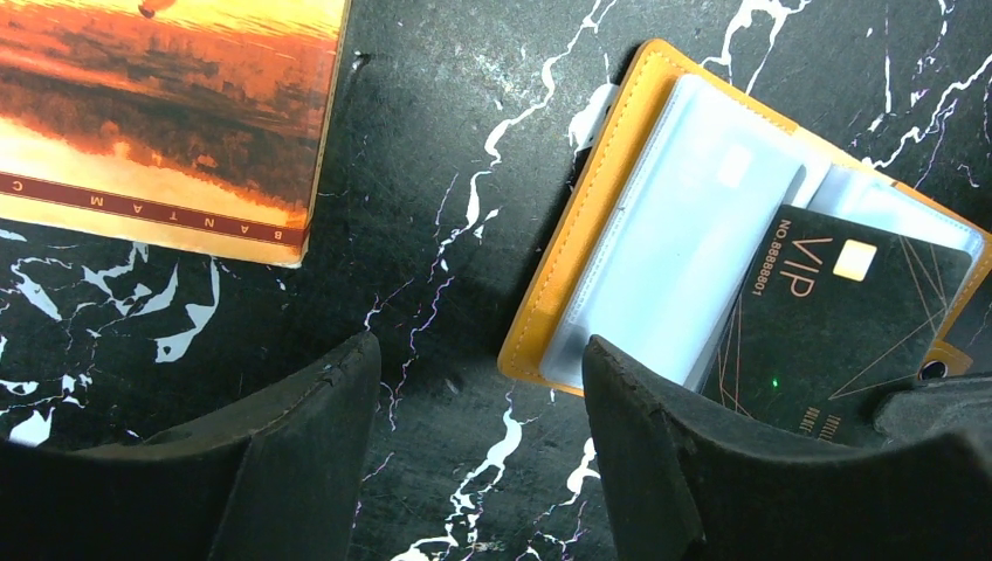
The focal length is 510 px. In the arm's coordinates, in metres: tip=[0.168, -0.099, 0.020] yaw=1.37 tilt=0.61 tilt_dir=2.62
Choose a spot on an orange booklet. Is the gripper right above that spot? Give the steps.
Orange booklet: at (166, 94)
Going straight down, the gripper lands at: (473, 335)
Gap right in the picture ≈ -0.068 m
Gap up in the picture ≈ 0.068 m
Picture right, in the arm's axes = (cos(yaw), sin(yaw)) = (cos(1.37), sin(1.37)) = (0.199, 0.980)
Picture up, in the arm's axes = (-sin(yaw), cos(yaw)) = (-0.980, 0.199)
Move = gap right × picture right + gap up × picture up = -0.068 × (0.199, 0.980) + 0.068 × (-0.980, 0.199) = (-0.080, -0.053) m
Target = tip + move = (0.168, -0.099) + (-0.080, -0.053) = (0.088, -0.152) m
Distance to move = √((-0.080)² + (-0.053)²) = 0.096 m
Lined up (within 0.02 m)? 0.096 ≥ 0.02, so no
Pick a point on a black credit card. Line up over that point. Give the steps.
Black credit card: at (848, 291)
Going straight down, the gripper lands at: (473, 335)
Gap right in the picture ≈ 0.111 m
Gap up in the picture ≈ 0.014 m
Picture right, in the arm's axes = (cos(yaw), sin(yaw)) = (cos(1.37), sin(1.37)) = (0.199, 0.980)
Picture up, in the arm's axes = (-sin(yaw), cos(yaw)) = (-0.980, 0.199)
Move = gap right × picture right + gap up × picture up = 0.111 × (0.199, 0.980) + 0.014 × (-0.980, 0.199) = (0.008, 0.112) m
Target = tip + move = (0.168, -0.099) + (0.008, 0.112) = (0.176, 0.013) m
Distance to move = √(0.008² + 0.112²) = 0.112 m
Lined up before the move (within 0.02 m)? 0.112 ≥ 0.02, so no
